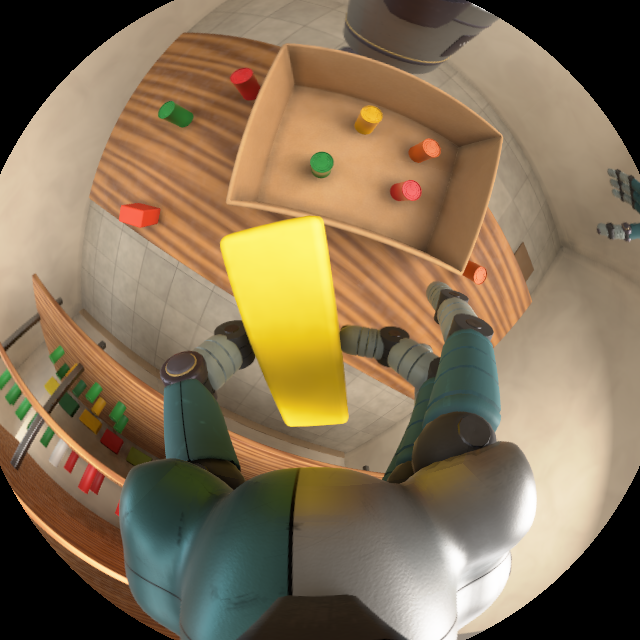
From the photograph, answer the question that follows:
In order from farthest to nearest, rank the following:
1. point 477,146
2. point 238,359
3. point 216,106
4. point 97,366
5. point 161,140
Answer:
1. point 97,366
2. point 161,140
3. point 216,106
4. point 477,146
5. point 238,359

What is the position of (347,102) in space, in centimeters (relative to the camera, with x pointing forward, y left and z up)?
(38.3, -8.1, 63.9)

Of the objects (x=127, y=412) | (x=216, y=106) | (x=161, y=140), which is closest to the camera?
(x=216, y=106)

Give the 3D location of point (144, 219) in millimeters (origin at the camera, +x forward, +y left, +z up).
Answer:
(463, 566, 324)

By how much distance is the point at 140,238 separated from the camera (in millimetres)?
1184

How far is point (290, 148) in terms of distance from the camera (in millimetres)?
464

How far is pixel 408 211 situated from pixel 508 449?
68.2 cm

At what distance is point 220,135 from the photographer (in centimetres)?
42.6

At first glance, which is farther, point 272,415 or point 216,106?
point 272,415

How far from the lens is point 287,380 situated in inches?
5.86

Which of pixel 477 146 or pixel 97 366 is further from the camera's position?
pixel 97 366

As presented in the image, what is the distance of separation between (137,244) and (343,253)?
5.643 ft

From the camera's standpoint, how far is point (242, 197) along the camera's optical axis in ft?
1.370

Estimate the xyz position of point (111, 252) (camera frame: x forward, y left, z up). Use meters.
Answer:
(1.197, 1.913, 0.619)

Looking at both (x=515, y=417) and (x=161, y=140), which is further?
(x=515, y=417)

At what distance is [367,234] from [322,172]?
8.03 inches

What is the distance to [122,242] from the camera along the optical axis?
117.3cm

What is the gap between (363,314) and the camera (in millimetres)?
746

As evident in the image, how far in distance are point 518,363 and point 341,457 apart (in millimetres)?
2532

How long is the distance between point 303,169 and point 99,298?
2.539 meters

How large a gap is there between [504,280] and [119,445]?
8.095ft

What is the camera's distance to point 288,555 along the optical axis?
0.056ft

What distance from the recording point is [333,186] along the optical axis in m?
0.526
